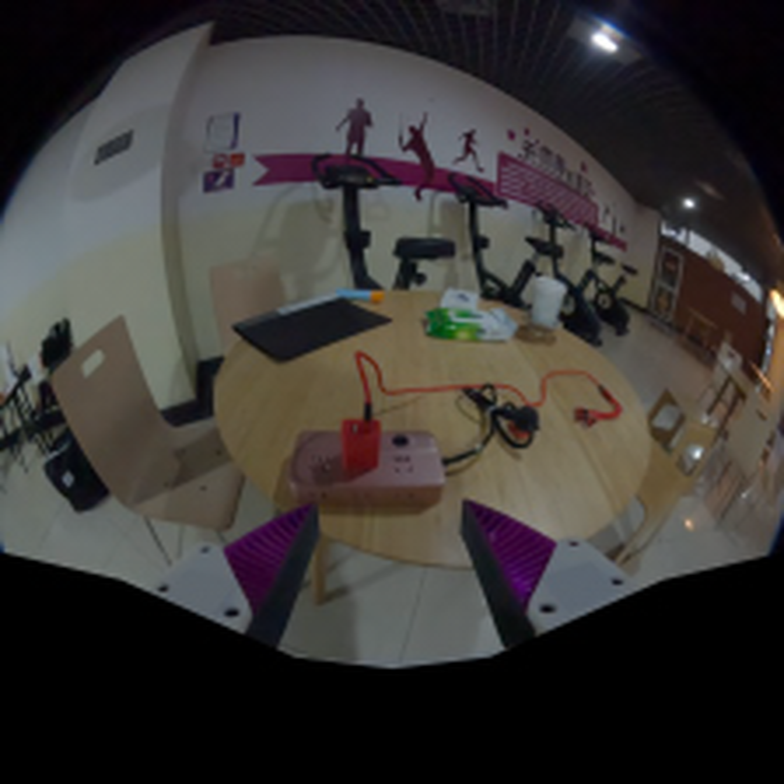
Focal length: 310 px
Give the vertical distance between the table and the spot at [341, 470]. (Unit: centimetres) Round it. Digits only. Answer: 3
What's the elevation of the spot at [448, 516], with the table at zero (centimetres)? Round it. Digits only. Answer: 0
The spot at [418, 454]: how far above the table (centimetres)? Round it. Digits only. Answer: 3
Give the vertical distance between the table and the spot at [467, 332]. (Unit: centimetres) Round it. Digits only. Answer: 2
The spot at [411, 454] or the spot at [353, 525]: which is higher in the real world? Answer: spot at [411, 454]
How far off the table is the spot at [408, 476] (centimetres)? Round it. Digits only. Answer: 3
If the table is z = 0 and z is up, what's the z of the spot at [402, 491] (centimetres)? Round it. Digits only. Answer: 2
